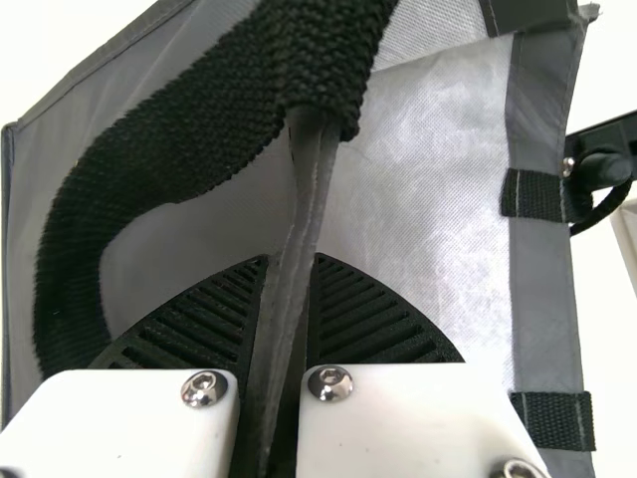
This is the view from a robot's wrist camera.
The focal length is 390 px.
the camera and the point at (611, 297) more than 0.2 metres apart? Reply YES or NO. YES.
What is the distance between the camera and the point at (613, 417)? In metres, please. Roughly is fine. 0.44
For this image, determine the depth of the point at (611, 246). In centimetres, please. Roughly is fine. 39
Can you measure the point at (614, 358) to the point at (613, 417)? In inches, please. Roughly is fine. 3
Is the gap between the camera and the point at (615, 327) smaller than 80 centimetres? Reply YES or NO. YES.
